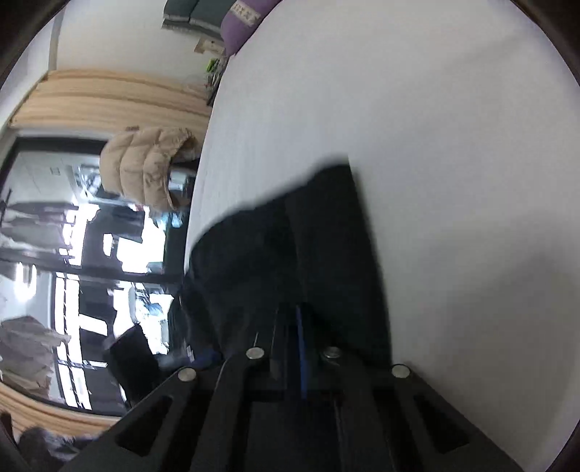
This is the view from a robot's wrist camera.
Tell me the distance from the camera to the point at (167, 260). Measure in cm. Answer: About 130.3 centimetres
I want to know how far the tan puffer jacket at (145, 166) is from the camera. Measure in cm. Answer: About 100.2 centimetres
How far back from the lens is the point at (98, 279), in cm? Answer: About 90.9 centimetres
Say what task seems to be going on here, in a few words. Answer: Handling dark fabric or clothing
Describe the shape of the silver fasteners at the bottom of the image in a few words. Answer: Small and round
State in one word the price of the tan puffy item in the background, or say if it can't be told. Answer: Unknown
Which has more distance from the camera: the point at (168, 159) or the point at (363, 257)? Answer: The point at (168, 159)
